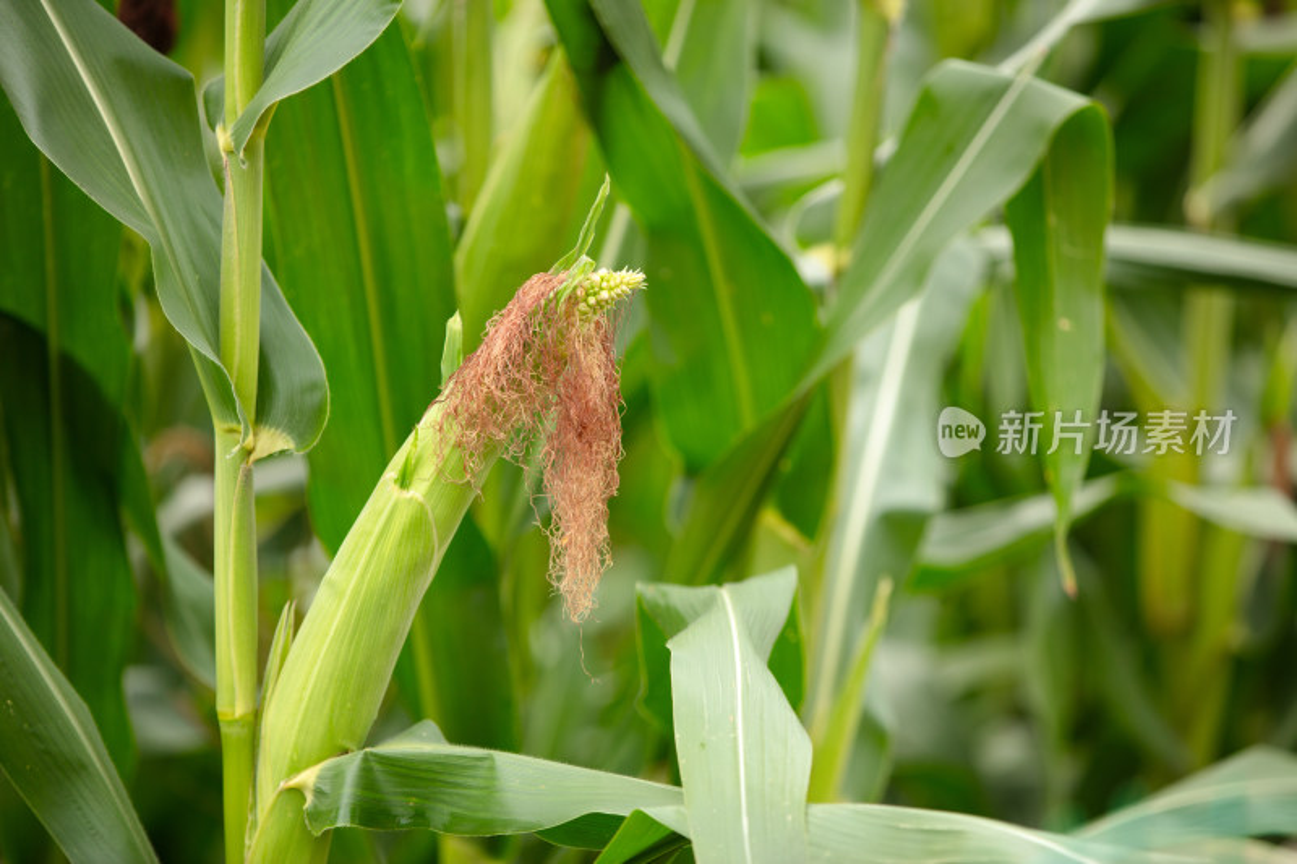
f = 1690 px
- Say the depth of the green husk. (Unit: metres)
- 0.641 m.
- Give an estimate of the distance between pixel (x=707, y=4) and the reddish brown corn silk seen at (x=552, y=414). (Unit: metres)
- 0.378 m.
- Need depth of the reddish brown corn silk from the camera. (Unit: metres)
- 0.654 m.
